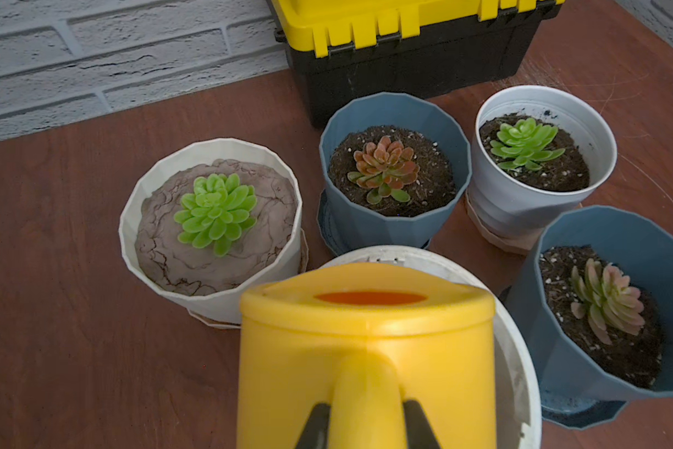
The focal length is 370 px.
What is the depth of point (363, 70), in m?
0.46
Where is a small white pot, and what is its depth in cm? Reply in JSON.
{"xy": [216, 308], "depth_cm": 28.7}
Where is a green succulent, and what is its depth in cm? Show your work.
Position in the image: (216, 217)
Opposite edges: (190, 193), (242, 233)
Apparent size = √((242 − 190)² + (233 − 193)²) = 66 px
Physical size ≈ 5.3 cm
Depth = focal length × physical size / apparent size = 370 × 5.3 / 66 = 29.7 cm
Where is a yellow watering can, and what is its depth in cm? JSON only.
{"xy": [367, 425], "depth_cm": 6.1}
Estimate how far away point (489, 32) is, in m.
0.47
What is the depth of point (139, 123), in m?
0.51
